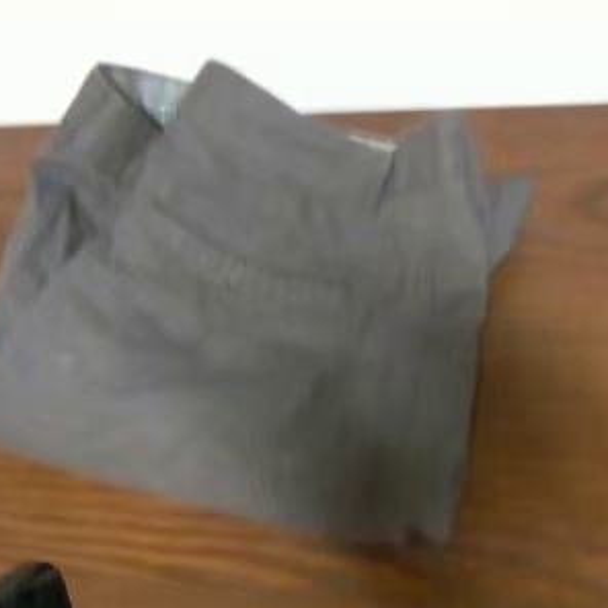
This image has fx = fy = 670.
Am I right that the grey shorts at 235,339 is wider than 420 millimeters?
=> No
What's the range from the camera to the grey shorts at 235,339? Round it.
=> 0.36 meters
